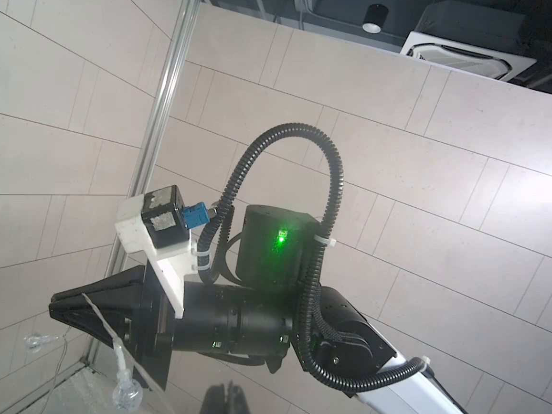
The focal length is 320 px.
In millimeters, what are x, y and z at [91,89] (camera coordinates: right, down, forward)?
(-333, -198, 532)

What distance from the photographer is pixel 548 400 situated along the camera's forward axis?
693 mm

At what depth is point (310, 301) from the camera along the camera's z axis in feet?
0.936

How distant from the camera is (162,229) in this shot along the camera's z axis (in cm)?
22.1

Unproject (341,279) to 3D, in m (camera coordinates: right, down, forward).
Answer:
(0.138, 0.152, 0.741)

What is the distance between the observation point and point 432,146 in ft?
2.316

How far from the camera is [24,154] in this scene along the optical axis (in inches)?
17.73

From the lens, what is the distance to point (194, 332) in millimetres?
258

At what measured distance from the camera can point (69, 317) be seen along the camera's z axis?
24.3 cm

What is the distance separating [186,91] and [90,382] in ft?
2.403

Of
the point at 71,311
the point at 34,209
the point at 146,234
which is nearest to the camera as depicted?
the point at 146,234

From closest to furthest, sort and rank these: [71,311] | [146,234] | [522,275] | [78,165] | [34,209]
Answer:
[146,234] → [71,311] → [34,209] → [78,165] → [522,275]

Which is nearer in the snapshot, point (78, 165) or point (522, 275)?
point (78, 165)

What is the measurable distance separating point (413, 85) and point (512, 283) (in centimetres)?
40.7

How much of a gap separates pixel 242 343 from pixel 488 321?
621mm

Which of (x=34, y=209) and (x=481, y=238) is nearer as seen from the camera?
(x=34, y=209)

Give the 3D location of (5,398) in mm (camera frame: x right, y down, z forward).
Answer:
(-564, 375, 574)

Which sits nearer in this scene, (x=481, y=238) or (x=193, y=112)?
(x=481, y=238)

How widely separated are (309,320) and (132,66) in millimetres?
584

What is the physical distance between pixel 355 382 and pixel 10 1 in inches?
22.89

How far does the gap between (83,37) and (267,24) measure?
40.8 cm

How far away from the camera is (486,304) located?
2.299ft

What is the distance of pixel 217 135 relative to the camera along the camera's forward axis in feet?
2.527
